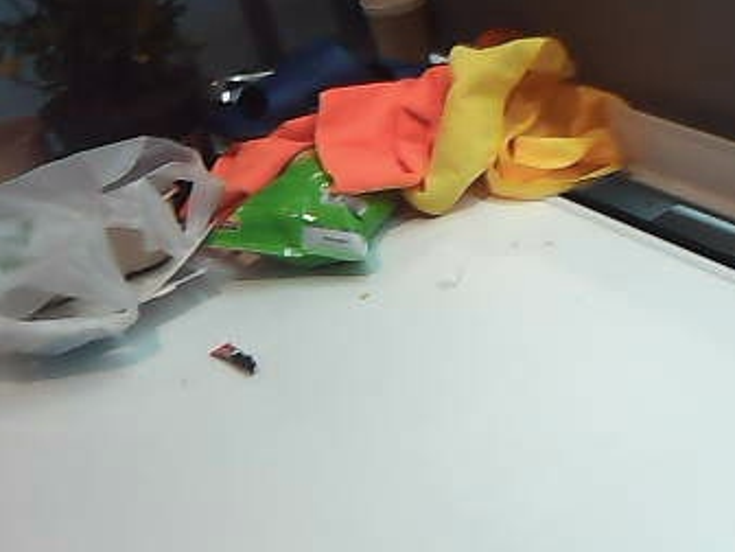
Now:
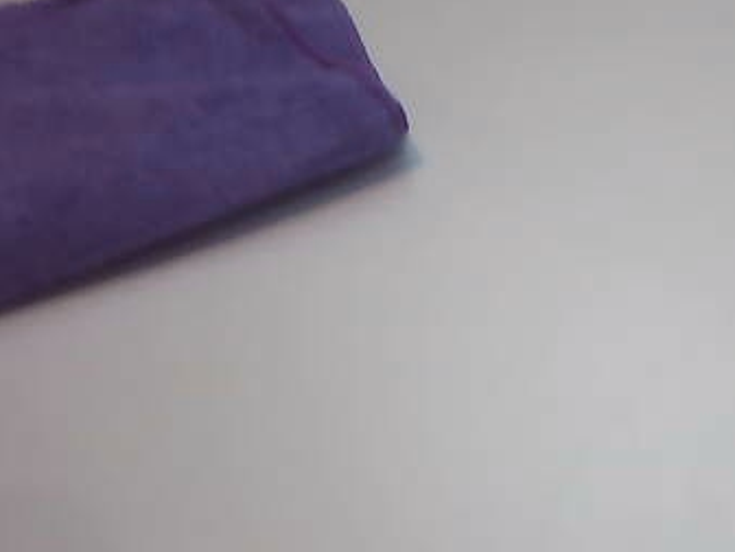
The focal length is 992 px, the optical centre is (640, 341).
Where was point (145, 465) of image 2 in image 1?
out of view
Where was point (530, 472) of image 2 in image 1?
out of view
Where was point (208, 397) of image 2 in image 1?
out of view
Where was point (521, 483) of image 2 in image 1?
out of view
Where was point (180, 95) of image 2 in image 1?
out of view
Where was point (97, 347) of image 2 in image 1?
out of view
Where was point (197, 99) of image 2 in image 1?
out of view
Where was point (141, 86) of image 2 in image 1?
out of view
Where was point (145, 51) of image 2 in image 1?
out of view
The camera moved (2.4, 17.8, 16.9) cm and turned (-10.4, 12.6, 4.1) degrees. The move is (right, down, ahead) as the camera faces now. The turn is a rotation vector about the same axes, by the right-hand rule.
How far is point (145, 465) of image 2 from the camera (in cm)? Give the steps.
Match in image 1: out of view, so can't triangulate
Estimated depth ≈ 25.3 cm
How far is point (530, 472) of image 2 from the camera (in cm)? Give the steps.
Match in image 1: out of view, so can't triangulate
Estimated depth ≈ 25.1 cm
